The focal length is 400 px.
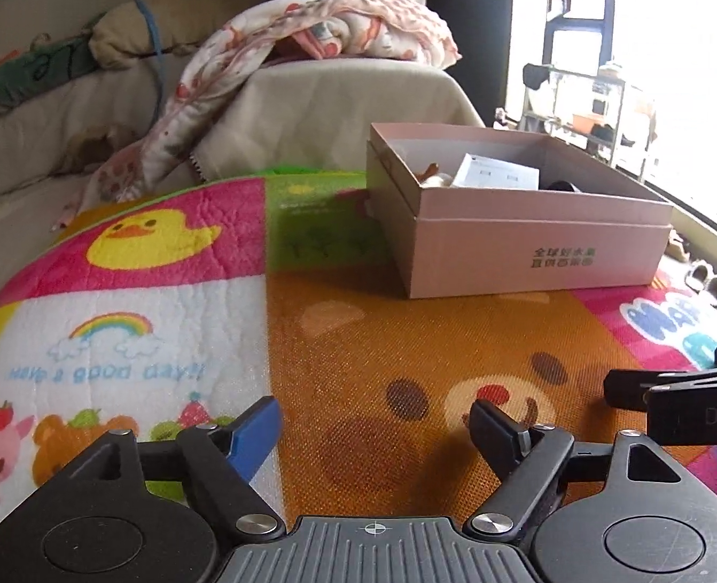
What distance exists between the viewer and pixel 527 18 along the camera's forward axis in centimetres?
263.0

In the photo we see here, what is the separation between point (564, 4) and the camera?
6.261 feet

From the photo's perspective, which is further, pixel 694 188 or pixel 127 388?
pixel 694 188

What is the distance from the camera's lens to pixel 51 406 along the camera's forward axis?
0.150 meters

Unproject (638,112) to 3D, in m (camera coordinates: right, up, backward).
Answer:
(1.521, 1.013, -1.635)

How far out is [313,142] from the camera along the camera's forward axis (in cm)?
45.2

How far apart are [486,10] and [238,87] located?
2.634ft

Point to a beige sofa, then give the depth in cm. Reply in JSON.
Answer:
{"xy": [319, 108], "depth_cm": 43.1}

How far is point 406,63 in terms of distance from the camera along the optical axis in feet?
1.467

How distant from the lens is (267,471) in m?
0.139

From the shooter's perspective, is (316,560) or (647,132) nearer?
(316,560)

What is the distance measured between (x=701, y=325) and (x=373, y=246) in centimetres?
25.6

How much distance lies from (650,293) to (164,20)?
1148 mm

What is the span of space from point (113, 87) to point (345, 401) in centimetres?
110.5

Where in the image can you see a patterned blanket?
(248, 38)

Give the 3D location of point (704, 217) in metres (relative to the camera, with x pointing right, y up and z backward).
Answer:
(1.767, 0.414, -1.453)

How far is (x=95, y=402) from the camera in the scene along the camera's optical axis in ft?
0.517

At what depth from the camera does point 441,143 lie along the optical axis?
37.0 cm
